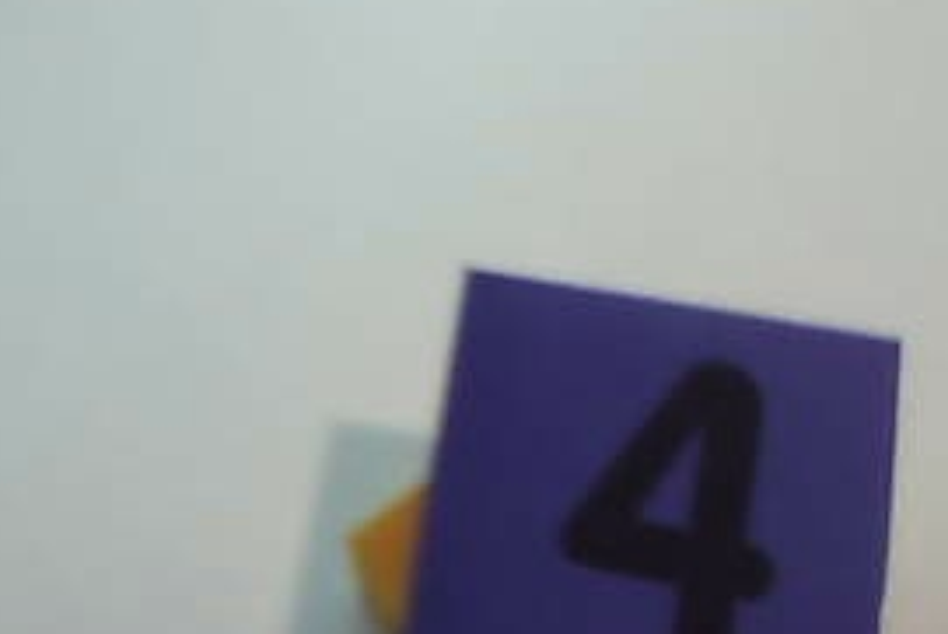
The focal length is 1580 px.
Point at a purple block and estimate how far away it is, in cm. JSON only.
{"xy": [655, 548], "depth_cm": 16.9}
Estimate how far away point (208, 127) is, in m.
0.285
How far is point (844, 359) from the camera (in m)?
0.180
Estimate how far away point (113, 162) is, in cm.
28.0
